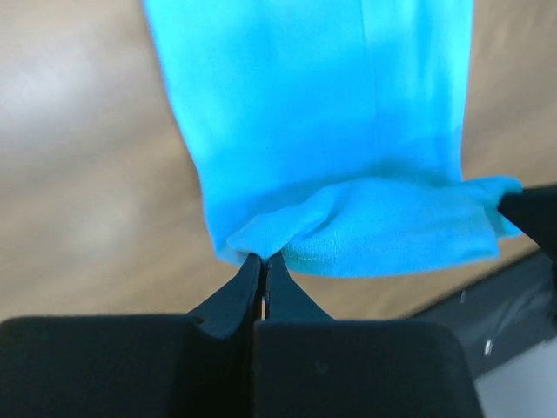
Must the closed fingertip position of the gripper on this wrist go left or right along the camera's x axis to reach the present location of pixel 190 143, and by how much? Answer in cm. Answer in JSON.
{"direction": "left", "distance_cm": 4.4}

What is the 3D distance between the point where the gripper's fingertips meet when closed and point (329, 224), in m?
0.033

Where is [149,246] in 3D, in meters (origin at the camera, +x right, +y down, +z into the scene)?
(-0.082, 0.020, 0.211)

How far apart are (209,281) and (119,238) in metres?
0.064

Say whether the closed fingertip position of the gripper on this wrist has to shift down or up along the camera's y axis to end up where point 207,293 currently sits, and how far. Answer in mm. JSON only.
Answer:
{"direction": "down", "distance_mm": 36}

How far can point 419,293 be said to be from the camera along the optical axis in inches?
11.37

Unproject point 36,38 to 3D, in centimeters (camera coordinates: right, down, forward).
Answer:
(-11.4, -8.1, 15.7)

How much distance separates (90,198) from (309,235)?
0.418ft

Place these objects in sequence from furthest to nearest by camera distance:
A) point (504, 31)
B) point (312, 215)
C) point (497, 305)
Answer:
point (497, 305)
point (504, 31)
point (312, 215)

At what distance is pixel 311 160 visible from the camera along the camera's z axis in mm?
211

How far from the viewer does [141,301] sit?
22.5cm

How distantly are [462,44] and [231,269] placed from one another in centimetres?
20.6

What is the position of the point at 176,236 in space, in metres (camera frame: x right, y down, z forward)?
(-0.066, 0.015, 0.213)

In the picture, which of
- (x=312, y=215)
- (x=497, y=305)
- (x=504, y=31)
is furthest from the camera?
(x=497, y=305)

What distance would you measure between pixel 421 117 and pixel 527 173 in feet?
0.391

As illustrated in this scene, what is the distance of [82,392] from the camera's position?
2.9 cm

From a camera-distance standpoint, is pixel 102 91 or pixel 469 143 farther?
pixel 469 143

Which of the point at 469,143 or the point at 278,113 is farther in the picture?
the point at 469,143

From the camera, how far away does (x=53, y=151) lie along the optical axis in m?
0.177

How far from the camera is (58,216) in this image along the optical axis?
19.1 centimetres

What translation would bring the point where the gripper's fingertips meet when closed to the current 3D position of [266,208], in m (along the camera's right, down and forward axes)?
(-0.002, -0.022, 0.062)

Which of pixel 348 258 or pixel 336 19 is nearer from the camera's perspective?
pixel 348 258

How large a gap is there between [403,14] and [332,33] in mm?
44

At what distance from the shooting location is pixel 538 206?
170 millimetres

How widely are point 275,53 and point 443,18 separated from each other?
0.104 m

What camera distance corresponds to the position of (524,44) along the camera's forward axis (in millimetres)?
223

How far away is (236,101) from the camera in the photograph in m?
0.186
